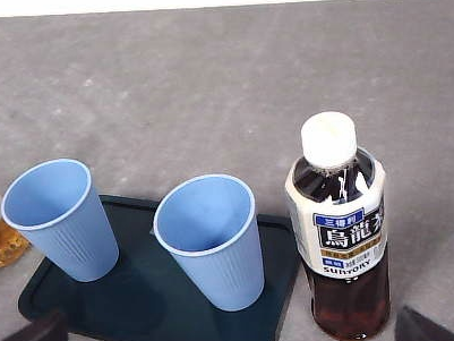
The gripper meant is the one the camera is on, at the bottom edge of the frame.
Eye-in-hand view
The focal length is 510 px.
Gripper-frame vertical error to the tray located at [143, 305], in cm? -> 19.3 centimetres down.
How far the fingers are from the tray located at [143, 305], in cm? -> 37.5 centimetres.
